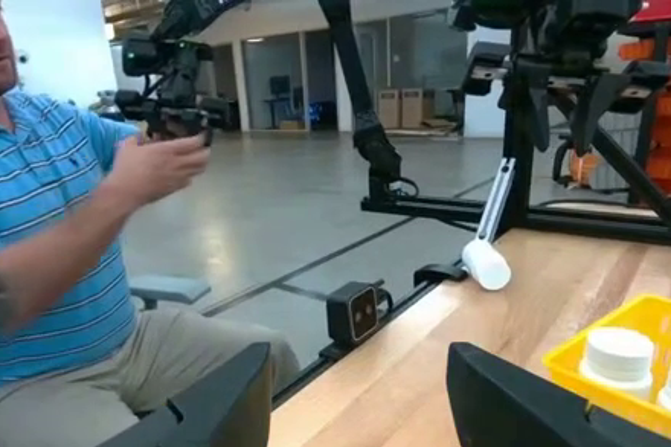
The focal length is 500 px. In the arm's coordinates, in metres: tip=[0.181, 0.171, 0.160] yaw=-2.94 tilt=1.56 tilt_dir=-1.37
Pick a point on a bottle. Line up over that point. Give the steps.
Bottle: at (618, 359)
Going straight down, the gripper lands: below the picture
Gap right in the picture: about 0.165 m
Gap up in the picture: about 0.160 m
Picture right, in the arm's axes = (cos(yaw), sin(yaw)) = (cos(-2.94), sin(-2.94)) = (-0.980, -0.200)
Picture up, in the arm's axes = (-sin(yaw), cos(yaw)) = (0.200, -0.980)
Move = gap right * picture right + gap up * picture up = 0.165 * (-0.980, -0.200) + 0.160 * (0.200, -0.980) = (-0.130, -0.190) m
Goal = tip + move = (0.181, 0.171) + (-0.130, -0.190) = (0.051, -0.019) m
Length of the move = sqrt((-0.130)^2 + (-0.190)^2) = 0.230 m
Lined up before moving (within 0.02 m)? 0.230 >= 0.02, so no
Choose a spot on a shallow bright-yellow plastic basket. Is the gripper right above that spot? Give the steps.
Shallow bright-yellow plastic basket: at (665, 319)
Going straight down, the gripper lands: below the picture
Gap right in the picture: about 0.257 m
Gap up in the picture: about 0.249 m
Picture right, in the arm's axes = (cos(yaw), sin(yaw)) = (cos(-2.94), sin(-2.94)) = (-0.980, -0.200)
Picture up, in the arm's axes = (-sin(yaw), cos(yaw)) = (0.200, -0.980)
Move = gap right * picture right + gap up * picture up = 0.257 * (-0.980, -0.200) + 0.249 * (0.200, -0.980) = (-0.202, -0.295) m
Goal = tip + move = (0.181, 0.171) + (-0.202, -0.295) = (-0.021, -0.124) m
Length of the move = sqrt((-0.202)^2 + (-0.295)^2) = 0.358 m
Lined up (within 0.02 m)? 0.358 >= 0.02, so no
